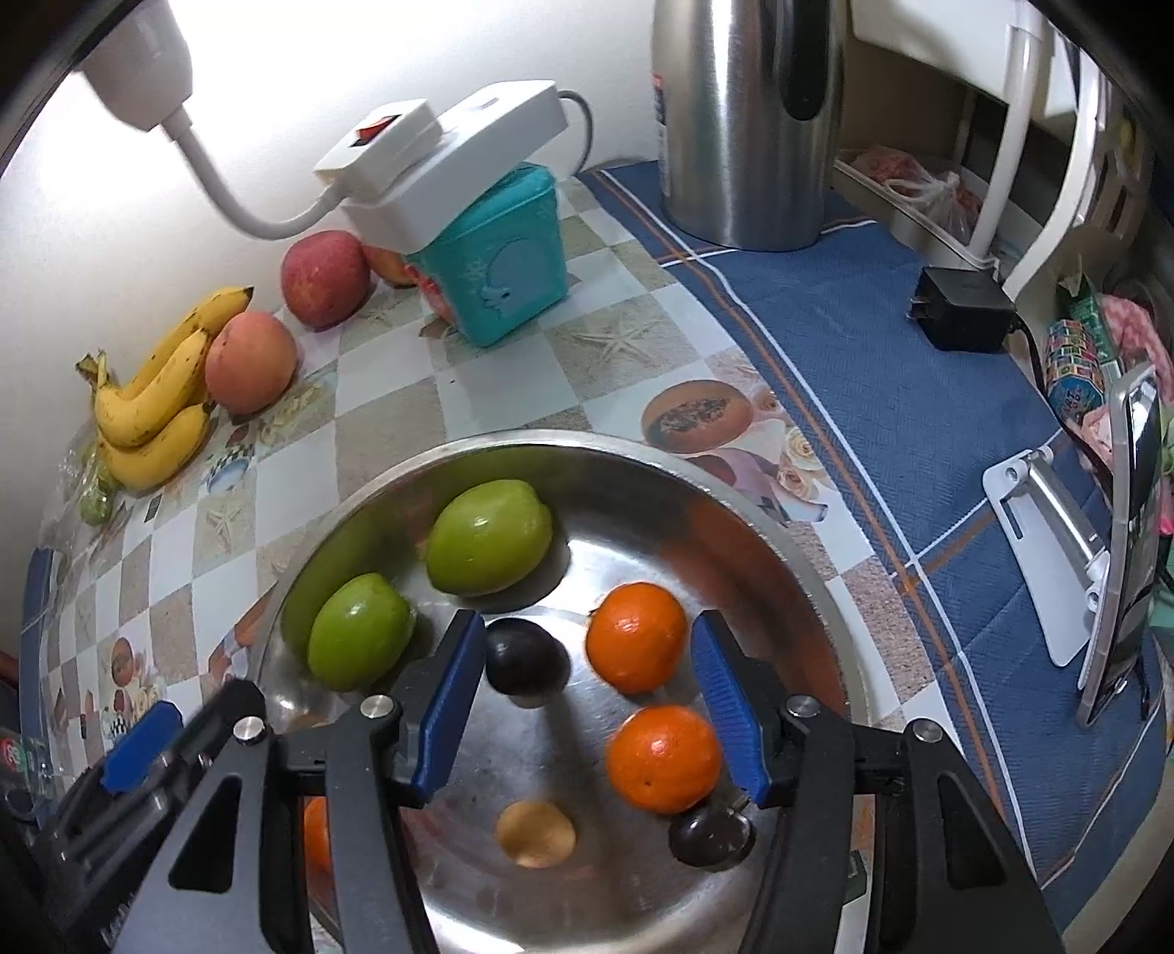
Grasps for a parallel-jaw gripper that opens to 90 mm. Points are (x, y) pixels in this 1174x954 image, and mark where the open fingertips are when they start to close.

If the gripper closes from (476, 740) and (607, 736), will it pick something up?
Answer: No

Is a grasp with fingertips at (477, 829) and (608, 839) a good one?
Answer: Yes

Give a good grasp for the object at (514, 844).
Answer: [[489, 786], [595, 867]]

